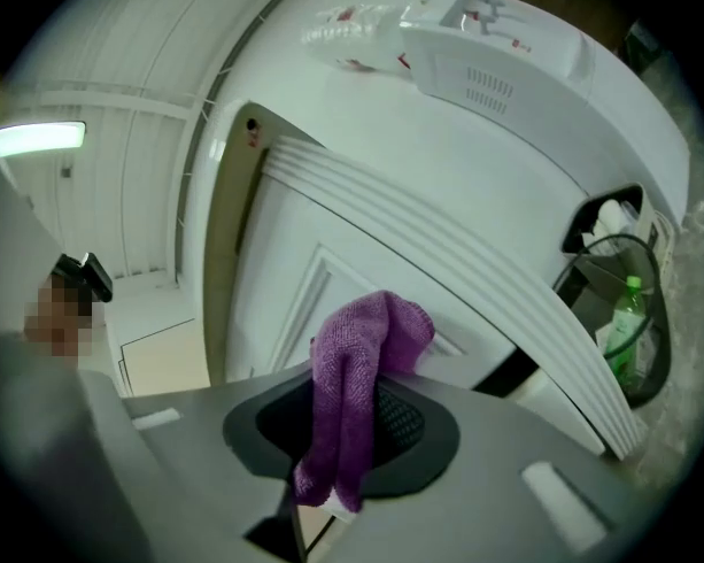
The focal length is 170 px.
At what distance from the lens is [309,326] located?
194mm

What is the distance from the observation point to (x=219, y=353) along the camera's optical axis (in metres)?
0.314

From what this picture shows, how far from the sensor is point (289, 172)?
6.47 inches

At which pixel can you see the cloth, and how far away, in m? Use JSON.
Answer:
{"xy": [355, 391], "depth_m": 0.079}

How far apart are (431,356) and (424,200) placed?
128mm

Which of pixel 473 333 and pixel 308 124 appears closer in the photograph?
pixel 473 333

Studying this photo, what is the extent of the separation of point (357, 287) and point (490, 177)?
13.9cm

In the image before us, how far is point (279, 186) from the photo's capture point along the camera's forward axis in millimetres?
176

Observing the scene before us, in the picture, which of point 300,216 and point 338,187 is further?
point 300,216

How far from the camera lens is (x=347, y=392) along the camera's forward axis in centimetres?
8.1

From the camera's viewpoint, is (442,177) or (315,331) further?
(315,331)

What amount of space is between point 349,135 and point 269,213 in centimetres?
12.4

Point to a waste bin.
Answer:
(620, 317)

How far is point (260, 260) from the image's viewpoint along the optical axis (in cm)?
21.0

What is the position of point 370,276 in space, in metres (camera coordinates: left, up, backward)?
(-0.016, 0.004, -0.148)

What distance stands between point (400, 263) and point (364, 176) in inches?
3.13

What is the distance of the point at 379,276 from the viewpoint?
0.145 meters

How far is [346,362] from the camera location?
3.33 inches

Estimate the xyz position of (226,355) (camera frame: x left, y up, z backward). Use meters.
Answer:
(0.285, -0.169, -0.329)
